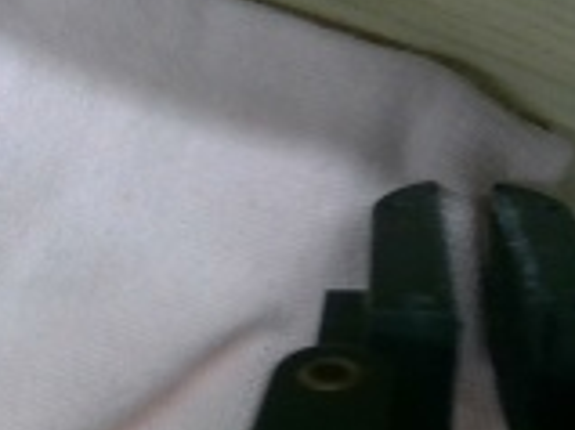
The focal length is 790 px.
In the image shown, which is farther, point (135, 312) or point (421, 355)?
point (135, 312)

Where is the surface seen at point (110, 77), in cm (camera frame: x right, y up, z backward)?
(-2.0, 1.6, -9.5)

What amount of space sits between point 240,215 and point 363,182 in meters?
0.016

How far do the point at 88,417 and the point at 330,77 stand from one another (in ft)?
0.181

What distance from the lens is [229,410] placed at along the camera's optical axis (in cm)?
10.3

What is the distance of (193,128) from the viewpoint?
96mm

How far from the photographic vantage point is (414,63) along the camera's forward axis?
0.112 meters

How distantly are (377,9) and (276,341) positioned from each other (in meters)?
0.049

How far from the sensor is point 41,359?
0.338 feet

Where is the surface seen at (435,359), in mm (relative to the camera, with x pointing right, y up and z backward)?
(14, -14, -74)

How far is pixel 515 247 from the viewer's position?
83 millimetres

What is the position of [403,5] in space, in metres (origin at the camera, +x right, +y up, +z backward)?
(0.017, 0.030, -0.112)

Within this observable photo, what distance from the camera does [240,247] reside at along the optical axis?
9.9cm

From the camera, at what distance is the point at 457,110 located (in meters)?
0.100

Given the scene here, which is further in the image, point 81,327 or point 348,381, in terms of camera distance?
point 81,327

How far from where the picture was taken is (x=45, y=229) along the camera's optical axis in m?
0.100

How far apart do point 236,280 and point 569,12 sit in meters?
0.062

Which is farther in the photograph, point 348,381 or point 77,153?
point 77,153

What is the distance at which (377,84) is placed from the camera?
4.08 inches
